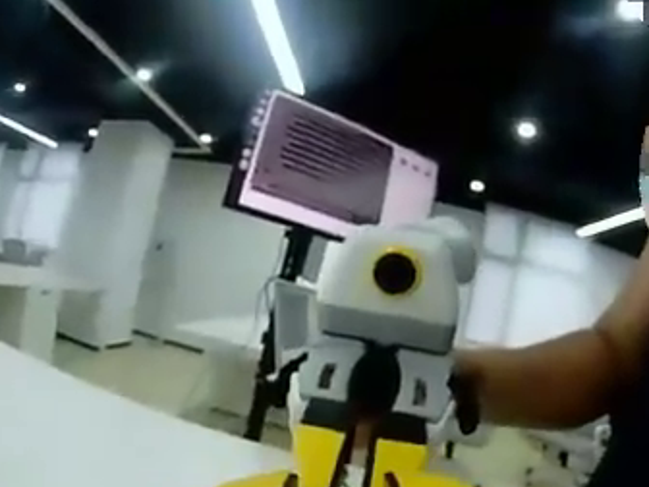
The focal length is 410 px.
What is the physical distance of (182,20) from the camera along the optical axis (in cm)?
267.5

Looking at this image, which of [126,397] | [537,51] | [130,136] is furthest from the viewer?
[130,136]

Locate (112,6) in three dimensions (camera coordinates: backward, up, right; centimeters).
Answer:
(-246.6, 188.9, -162.0)

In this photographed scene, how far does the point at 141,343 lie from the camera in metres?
4.76

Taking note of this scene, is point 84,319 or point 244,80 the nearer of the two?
point 244,80

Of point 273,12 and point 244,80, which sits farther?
point 244,80

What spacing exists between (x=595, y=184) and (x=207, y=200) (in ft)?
15.21

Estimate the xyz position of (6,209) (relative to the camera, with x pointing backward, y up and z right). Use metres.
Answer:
(-4.568, 0.663, -4.566)

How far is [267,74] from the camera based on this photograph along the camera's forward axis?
336.4 centimetres

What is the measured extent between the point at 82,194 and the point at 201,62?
2230 millimetres

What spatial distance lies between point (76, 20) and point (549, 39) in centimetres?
328.0

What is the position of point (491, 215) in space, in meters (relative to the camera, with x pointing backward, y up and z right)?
(-4.907, 0.399, 2.118)

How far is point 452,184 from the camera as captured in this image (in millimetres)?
4824

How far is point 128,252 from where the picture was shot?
427.6cm

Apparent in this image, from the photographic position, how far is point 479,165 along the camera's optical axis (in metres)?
4.15

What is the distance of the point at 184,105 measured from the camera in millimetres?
4071

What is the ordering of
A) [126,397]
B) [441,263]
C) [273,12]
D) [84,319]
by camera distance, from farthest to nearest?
1. [84,319]
2. [126,397]
3. [273,12]
4. [441,263]

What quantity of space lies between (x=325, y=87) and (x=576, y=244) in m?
3.80

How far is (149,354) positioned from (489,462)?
3.76m

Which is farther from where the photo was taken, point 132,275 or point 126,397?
point 132,275

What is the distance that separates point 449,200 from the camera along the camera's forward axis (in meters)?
5.05

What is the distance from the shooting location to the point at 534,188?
14.141ft

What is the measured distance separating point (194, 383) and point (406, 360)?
3.86m
